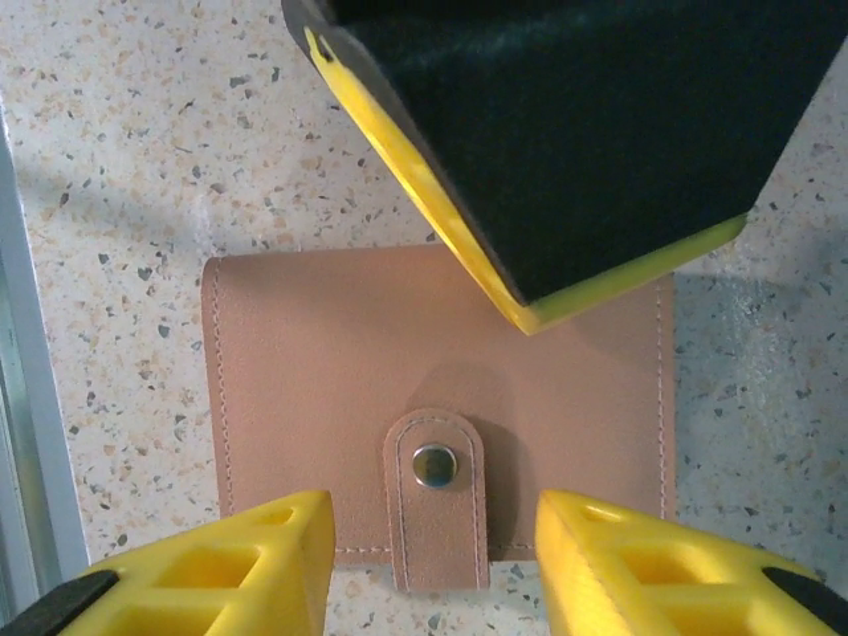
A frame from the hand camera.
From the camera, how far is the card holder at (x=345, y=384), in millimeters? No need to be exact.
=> Roughly 117 millimeters.
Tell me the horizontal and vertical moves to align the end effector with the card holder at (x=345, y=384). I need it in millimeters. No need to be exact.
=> Move 20 millimeters to the left and 8 millimeters up to align with the card holder at (x=345, y=384).
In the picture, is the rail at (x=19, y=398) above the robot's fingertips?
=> Yes.
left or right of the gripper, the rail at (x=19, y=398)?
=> Left, as far as I can tell.
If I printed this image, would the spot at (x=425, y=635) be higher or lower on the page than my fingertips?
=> In the image, the spot at (x=425, y=635) appears lower than the fingertips.
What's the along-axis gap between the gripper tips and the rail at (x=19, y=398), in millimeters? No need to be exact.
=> I'd say 51 millimeters.
